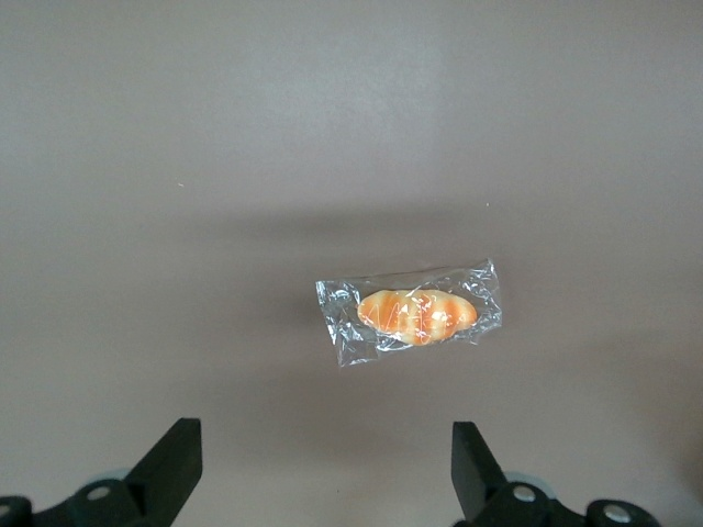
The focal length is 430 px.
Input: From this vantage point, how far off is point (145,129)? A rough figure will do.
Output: It's roughly 0.43 meters from the lens.
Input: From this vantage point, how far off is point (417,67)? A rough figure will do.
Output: It's roughly 0.42 meters from the lens.
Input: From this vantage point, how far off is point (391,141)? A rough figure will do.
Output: It's roughly 0.44 meters from the lens.
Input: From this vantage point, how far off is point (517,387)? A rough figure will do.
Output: It's roughly 0.52 meters from the lens.
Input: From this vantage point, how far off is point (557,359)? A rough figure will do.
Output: It's roughly 0.51 meters from the lens.
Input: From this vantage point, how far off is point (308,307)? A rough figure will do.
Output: It's roughly 0.49 meters from the lens.
